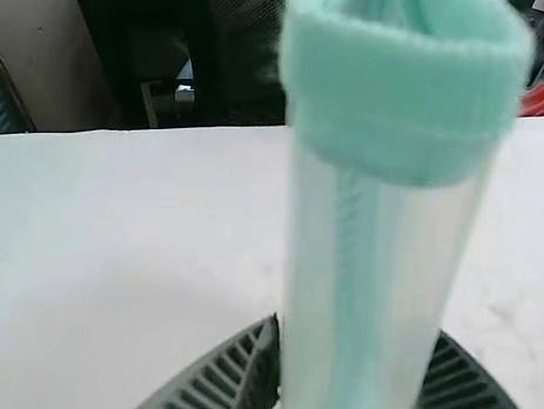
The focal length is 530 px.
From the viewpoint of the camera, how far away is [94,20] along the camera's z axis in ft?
3.99

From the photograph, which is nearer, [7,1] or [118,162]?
[118,162]

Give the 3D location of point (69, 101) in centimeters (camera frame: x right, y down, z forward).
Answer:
(-42.1, -21.4, 115.6)

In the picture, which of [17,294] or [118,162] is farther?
[118,162]

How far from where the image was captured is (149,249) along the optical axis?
13.02 inches

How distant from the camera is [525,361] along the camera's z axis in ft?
0.78

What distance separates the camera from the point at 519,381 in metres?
0.23

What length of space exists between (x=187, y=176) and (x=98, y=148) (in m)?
0.10

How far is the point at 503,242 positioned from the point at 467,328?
73mm

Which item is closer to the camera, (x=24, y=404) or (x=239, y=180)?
(x=24, y=404)

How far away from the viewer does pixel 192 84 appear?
0.82 metres

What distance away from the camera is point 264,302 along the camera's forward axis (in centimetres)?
28.3

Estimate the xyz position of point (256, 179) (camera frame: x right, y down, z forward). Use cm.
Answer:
(-1.1, -1.8, 38.3)

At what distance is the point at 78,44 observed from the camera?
1.20 m

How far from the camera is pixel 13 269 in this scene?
327 millimetres

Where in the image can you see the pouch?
[387, 248]

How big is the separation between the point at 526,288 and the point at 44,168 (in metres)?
0.35

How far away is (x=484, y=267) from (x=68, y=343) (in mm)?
224
